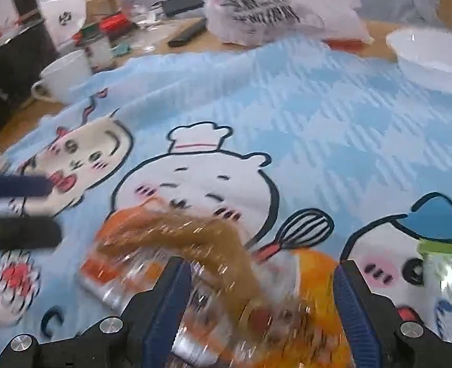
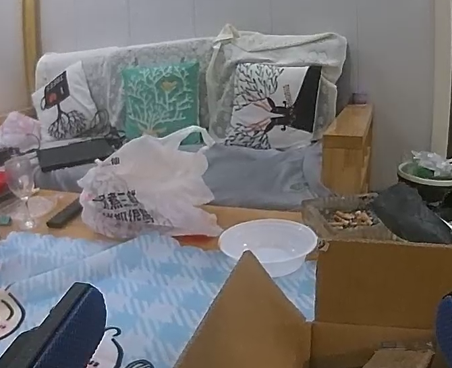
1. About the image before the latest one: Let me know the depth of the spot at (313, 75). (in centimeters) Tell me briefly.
The camera is 34.0 cm from the spot at (313, 75).
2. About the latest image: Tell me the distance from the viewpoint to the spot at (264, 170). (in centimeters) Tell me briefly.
About 142.6 cm.
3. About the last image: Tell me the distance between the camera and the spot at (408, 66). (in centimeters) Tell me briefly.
Maybe 164.6 cm.
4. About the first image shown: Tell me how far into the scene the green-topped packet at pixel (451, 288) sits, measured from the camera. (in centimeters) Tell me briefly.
About 12.7 cm from the camera.
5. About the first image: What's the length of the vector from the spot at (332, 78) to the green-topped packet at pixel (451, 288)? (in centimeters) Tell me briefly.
About 26.4 cm.
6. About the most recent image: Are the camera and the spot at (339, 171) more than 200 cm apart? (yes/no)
no
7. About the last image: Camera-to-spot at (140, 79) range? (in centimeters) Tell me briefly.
It's about 184.4 cm away.
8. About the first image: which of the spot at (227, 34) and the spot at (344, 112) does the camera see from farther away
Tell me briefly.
The spot at (227, 34), by depth.
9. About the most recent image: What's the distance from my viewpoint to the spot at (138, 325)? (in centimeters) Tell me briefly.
Approximately 47.0 cm.
